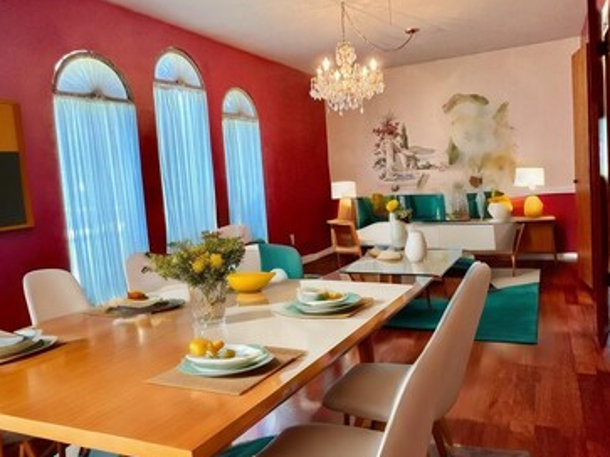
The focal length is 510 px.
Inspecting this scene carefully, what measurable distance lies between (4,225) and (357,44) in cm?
410

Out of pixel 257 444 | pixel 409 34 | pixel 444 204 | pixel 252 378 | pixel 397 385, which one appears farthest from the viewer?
pixel 444 204

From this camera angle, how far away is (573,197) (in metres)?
6.22

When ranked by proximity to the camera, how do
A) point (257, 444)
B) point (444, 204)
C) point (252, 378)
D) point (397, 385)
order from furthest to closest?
1. point (444, 204)
2. point (257, 444)
3. point (397, 385)
4. point (252, 378)

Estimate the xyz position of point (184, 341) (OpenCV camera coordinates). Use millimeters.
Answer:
(-376, 354, 1665)

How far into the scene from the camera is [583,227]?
4442mm

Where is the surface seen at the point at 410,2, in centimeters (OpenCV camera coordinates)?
(94, -200, 436)

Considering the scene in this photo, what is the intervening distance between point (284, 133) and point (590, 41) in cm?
415

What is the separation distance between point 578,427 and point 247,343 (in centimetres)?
177

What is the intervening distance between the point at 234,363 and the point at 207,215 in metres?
4.04

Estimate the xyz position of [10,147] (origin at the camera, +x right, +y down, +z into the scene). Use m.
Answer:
(-1.87, -0.53, 3.38)

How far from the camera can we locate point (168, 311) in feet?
6.84

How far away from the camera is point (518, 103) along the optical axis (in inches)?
252

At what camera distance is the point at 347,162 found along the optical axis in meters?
7.74

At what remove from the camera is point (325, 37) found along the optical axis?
17.6 feet

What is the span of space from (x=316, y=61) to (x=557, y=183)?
3.45 metres

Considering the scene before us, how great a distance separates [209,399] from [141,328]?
74cm

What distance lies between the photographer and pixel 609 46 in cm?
292

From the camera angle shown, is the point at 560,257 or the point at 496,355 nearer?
the point at 496,355

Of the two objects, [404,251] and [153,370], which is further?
[404,251]

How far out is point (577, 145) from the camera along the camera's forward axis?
4745 millimetres

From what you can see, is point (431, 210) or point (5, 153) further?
point (431, 210)

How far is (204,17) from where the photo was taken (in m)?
4.56
